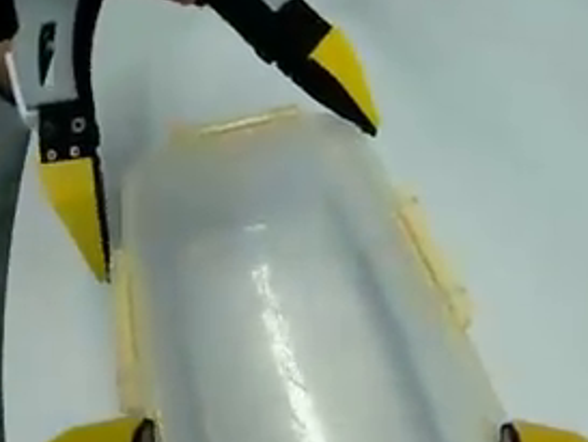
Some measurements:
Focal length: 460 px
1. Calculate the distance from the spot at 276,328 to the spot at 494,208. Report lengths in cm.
15.4 cm
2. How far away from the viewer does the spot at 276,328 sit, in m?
0.203 m
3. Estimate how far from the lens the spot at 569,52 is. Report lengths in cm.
38.1 cm
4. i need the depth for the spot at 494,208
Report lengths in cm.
26.0 cm
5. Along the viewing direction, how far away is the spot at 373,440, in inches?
6.5 in
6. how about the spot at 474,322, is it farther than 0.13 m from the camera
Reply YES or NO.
YES
